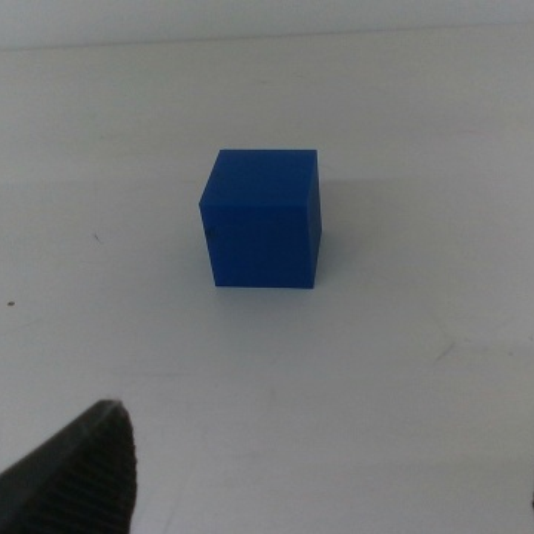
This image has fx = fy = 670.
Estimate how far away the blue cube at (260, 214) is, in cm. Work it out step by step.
Actual span ≈ 6.9 cm
Edge pixels: (260, 150), (260, 287)
Span in pixels = 287 - 150 = 137 px
Depth = focal length · actual span / span in pixels = 670 · 6.9 / 137 = 33.7 cm
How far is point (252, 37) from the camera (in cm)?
61.3
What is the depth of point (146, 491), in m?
0.251
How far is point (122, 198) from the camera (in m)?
0.413
